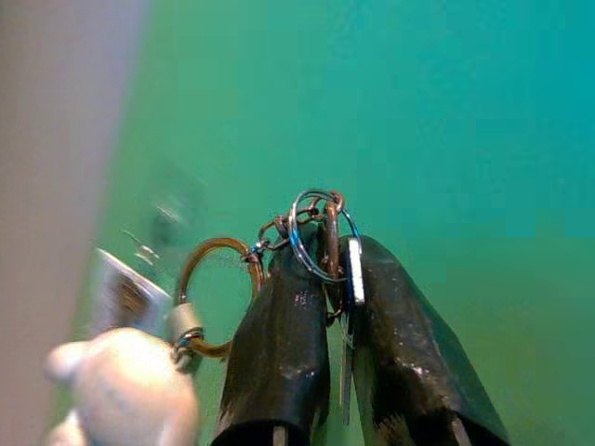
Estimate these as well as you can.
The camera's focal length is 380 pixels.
The keys at (321,246) is at a depth of 9.1 cm.
The estimated depth of the spot at (283,365) from the camera is 6.0 cm.
The front-to-back separation from the spot at (558,253) back to the spot at (304,91) is 6.0 cm.
The spot at (560,111) sits 9.4 cm from the camera.
When the spot at (322,134) and the spot at (403,203) are compared by camera distance, the farther is the spot at (322,134).
